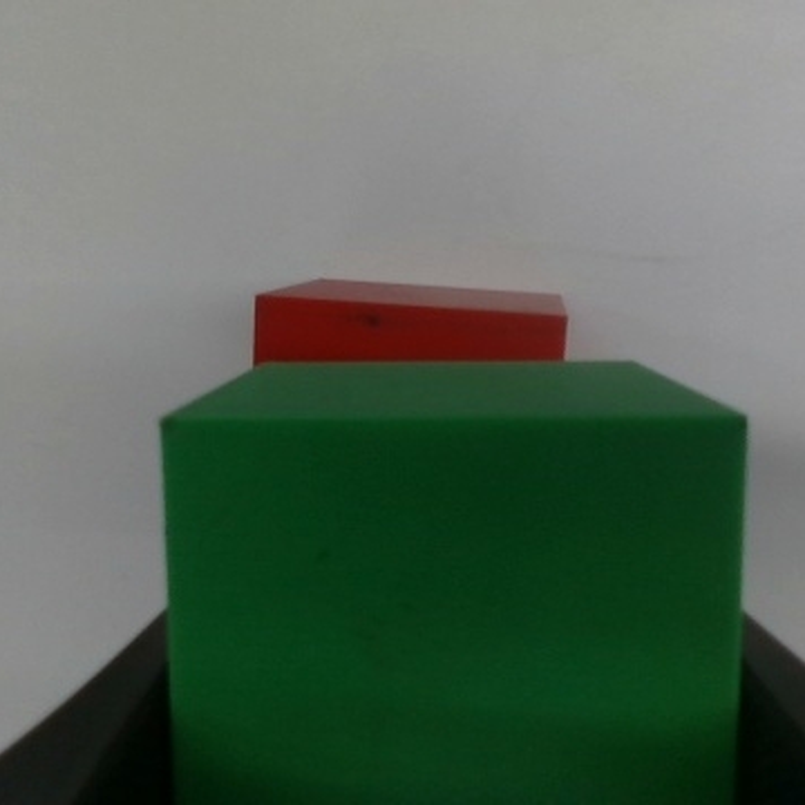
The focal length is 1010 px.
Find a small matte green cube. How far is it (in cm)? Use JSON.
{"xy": [455, 573], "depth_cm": 9.2}
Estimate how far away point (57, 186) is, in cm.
21.1
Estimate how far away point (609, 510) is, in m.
0.091
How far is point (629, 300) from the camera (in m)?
0.205
